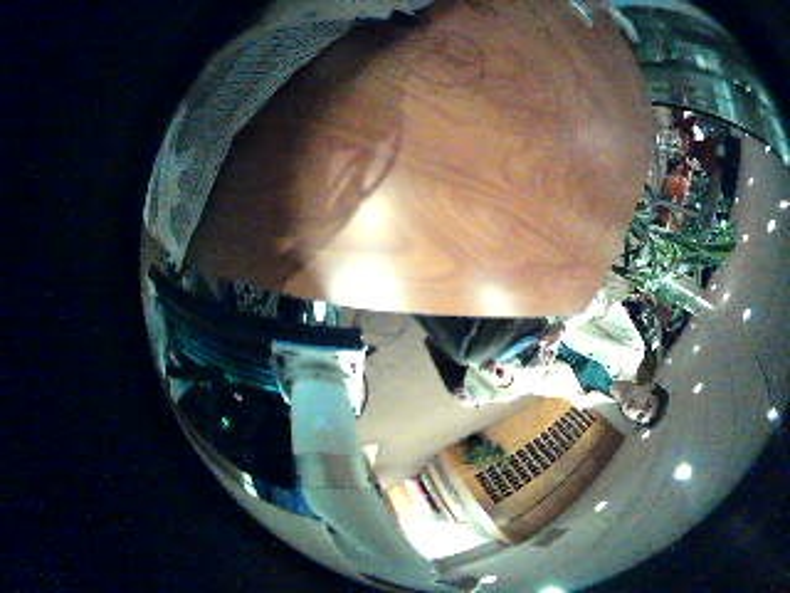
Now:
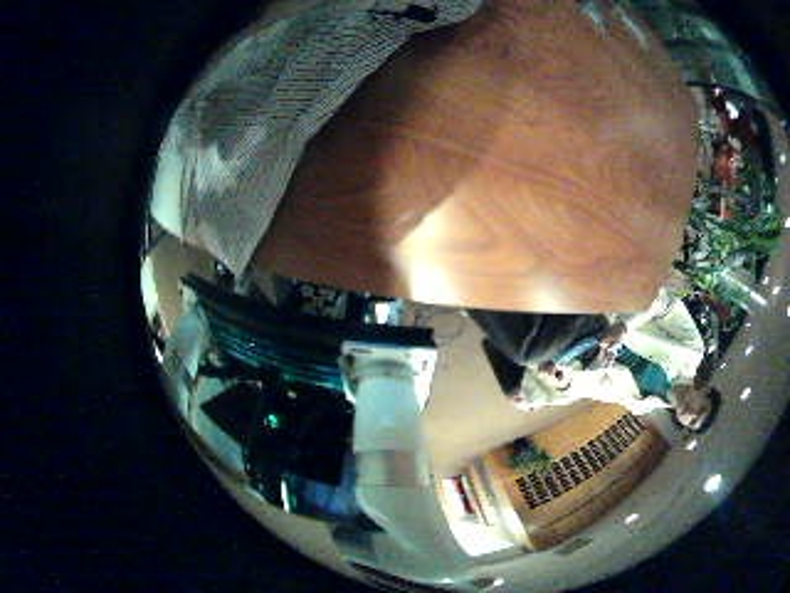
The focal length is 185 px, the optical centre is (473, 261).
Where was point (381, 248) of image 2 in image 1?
[300, 249]
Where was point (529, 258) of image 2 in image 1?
[450, 262]
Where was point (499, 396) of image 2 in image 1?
[444, 394]
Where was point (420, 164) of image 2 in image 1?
[339, 162]
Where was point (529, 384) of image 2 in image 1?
[471, 382]
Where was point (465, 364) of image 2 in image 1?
[409, 362]
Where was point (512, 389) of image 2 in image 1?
[455, 387]
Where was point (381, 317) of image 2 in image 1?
[320, 316]
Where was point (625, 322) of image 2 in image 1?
[564, 322]
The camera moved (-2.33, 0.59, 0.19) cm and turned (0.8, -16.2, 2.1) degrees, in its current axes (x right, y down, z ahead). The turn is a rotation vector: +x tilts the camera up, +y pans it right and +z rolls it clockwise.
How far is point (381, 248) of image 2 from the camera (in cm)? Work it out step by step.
Match in image 1: (300, 249)
Lens distortion: too large to triangulate
Depth by eye ≈ 12.5 cm
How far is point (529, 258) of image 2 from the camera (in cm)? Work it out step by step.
Match in image 1: (450, 262)
Lens distortion: small
With the camera's turn undone = (450, 262) rotated by (-0.8, 16.2, -2.1) degrees = (503, 264)
Parallax in x = 503 − 529 = -26 px
Pixels from centre = 503 − 473 = 30 px
Depth = (focal length × move right − pixels from centre × move ahead) ÷ parallax = (185 × (-2.33) − 30 × 0.19) ÷ (-26) = (-431.05 − 5.7) ÷ (-26) = -436.75 ÷ (-26) = 16.8 cm
